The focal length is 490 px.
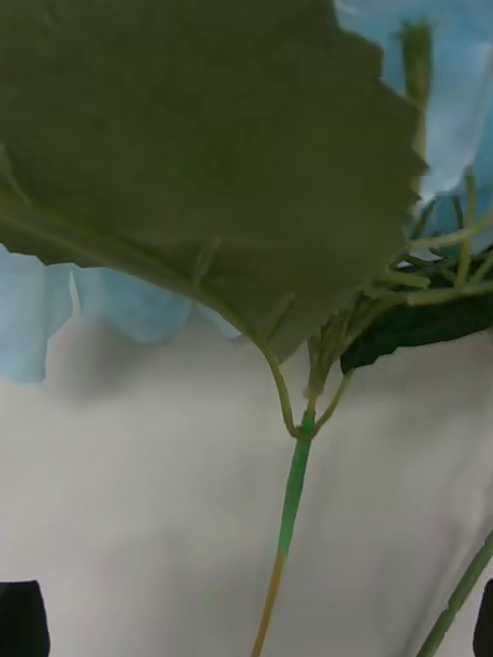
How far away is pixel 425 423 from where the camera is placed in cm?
18.4

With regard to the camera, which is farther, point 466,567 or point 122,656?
point 466,567

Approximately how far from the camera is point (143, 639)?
16.6cm

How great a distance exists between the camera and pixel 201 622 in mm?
170

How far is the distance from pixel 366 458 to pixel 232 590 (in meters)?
0.069

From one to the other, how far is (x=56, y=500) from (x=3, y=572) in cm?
2.9

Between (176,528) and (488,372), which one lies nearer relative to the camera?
(176,528)

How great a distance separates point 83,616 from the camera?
16.2 cm

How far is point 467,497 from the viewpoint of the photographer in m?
0.190

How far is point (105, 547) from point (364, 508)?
95mm

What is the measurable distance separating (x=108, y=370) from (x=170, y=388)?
0.069 ft

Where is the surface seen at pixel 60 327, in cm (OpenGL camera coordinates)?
(-5.8, 0.0, -15.4)

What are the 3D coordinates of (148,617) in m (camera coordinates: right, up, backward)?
(-0.035, -0.102, -0.166)

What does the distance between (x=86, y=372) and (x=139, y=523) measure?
0.055 meters

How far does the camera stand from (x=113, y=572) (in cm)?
16.3

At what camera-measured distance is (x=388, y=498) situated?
18.3cm

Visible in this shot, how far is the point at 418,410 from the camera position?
0.183m

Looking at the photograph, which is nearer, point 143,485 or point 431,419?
point 143,485

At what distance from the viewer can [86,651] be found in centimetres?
16.2

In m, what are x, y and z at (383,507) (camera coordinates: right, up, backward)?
(0.053, -0.069, -0.182)

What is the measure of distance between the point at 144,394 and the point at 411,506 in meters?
0.112
